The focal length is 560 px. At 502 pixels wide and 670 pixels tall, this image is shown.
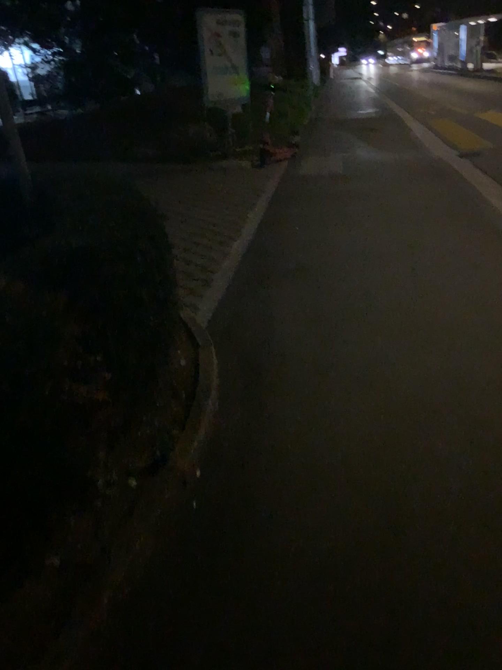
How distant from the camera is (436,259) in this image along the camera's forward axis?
14.3 ft

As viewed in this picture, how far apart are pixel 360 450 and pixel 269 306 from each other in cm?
162

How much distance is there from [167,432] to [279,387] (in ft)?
2.16

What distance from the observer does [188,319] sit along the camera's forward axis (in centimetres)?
355

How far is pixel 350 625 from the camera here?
5.13ft

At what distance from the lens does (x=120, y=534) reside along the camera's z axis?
5.97 feet

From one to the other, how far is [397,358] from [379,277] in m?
1.25

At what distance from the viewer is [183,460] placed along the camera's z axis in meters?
2.15

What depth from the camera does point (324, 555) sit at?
1.80m

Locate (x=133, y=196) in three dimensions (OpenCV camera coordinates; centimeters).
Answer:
(-57, -64, 271)

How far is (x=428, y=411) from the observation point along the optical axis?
98.4 inches

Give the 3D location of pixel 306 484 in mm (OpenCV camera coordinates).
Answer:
(212, 592, 2111)

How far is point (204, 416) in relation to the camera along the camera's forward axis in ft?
8.25

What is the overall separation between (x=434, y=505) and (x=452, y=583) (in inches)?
13.1

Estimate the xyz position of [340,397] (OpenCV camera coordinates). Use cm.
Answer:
(43, 33, 265)

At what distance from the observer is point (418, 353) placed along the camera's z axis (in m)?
3.00

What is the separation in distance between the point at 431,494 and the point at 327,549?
1.52ft
